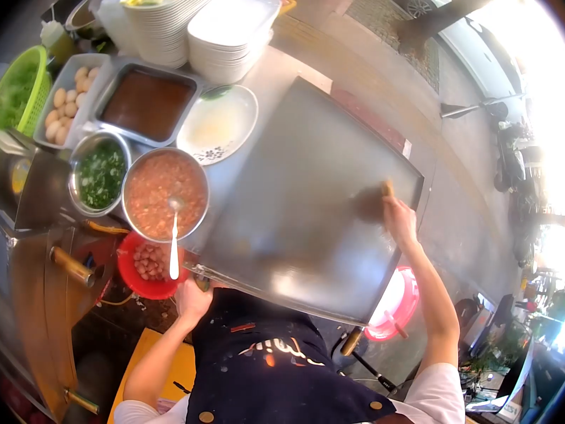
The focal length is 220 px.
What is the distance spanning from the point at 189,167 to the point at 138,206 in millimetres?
127

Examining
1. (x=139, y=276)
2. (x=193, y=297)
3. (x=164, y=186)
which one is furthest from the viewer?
(x=139, y=276)

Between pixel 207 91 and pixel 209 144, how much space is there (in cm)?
13.2

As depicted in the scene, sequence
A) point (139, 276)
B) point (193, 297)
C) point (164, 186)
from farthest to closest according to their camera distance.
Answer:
point (139, 276), point (193, 297), point (164, 186)

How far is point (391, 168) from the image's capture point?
2.022 feet

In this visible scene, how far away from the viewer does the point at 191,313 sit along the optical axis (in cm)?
40.2

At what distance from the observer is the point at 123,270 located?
0.809m

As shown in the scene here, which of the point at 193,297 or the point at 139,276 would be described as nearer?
the point at 193,297

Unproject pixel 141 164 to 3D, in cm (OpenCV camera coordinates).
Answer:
(-26.9, -9.3, 34.8)

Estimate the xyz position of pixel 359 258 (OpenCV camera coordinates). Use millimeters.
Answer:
(236, 143, 626)

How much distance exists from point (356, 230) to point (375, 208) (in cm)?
9.1

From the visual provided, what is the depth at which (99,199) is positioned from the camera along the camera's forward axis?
1.196 feet

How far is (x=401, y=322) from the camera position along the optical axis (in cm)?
78.2

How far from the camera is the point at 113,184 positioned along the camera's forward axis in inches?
15.09

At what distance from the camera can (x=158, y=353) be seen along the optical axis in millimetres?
308

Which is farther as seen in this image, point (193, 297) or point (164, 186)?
point (193, 297)

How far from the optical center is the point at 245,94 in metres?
0.460

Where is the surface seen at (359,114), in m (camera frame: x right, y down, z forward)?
(0.232, -0.295, 0.581)

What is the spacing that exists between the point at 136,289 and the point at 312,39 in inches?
87.71

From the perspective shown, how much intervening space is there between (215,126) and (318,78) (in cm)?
34.3

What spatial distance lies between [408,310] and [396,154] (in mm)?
703

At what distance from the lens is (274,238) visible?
59.0 cm
